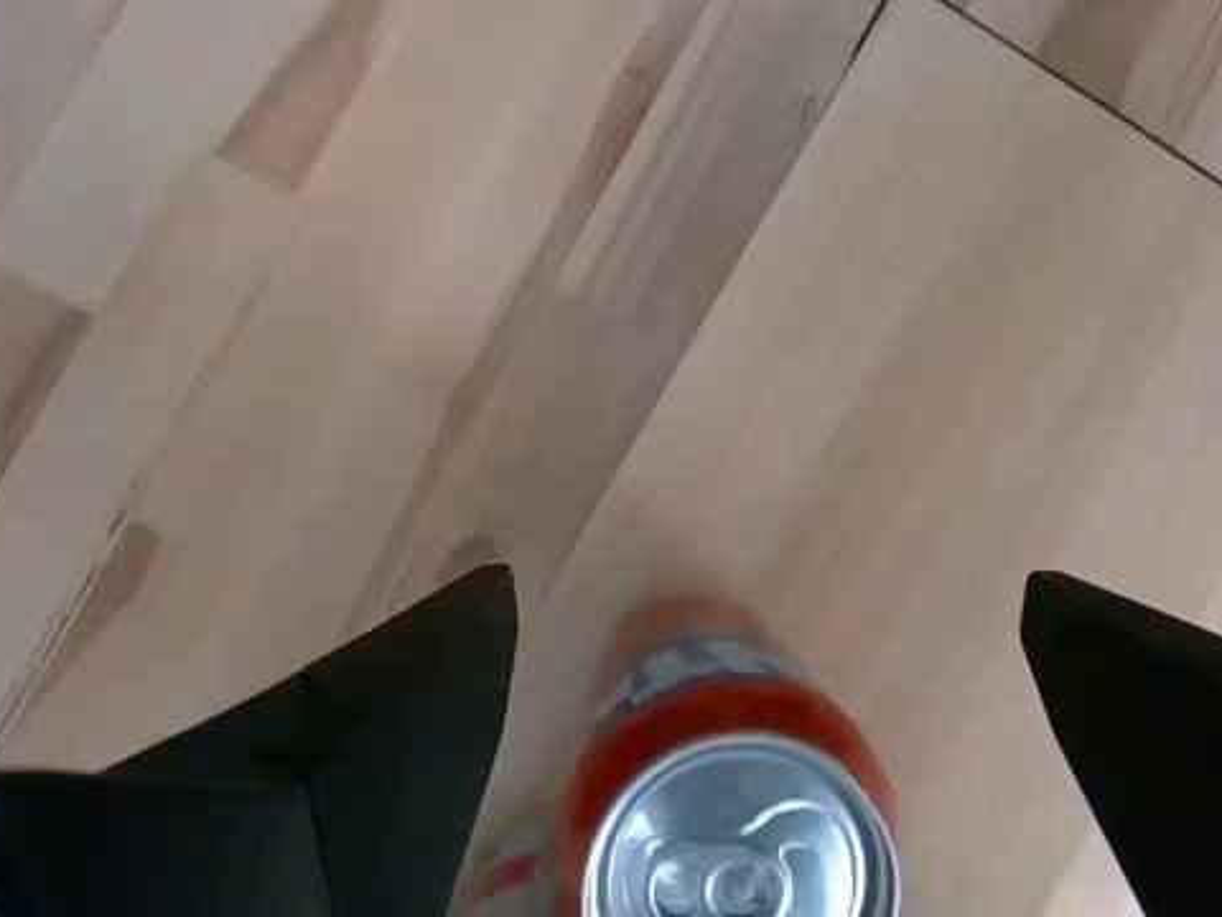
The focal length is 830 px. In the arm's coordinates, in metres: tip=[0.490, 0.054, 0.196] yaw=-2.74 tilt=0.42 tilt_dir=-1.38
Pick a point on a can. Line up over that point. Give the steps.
Can: at (729, 806)
Where the gripper would land: (700, 543)
Offset right in the picture ≈ -0.005 m, ignoring height (the point only appears right of the landing spot because of the viewpoint)
Offset up in the picture ≈ -0.038 m
Picture right, in the arm's axes = (cos(yaw), sin(yaw)) = (cos(-2.74), sin(-2.74)) = (-0.920, -0.391)
Picture up, in the arm's axes = (-sin(yaw), cos(yaw)) = (0.391, -0.920)
Move = offset right × picture right + offset up × picture up = -0.005 × (-0.920, -0.391) + (-0.038) × (0.391, -0.920) = (-0.010, 0.037) m
New position = tip + move = (0.490, 0.054) + (-0.010, 0.037) = (0.480, 0.091) m
Length of the move = √((-0.010)² + 0.037²) = 0.038 m
Lined up to begin with (within 0.02 m)? 0.038 ≥ 0.02, so no
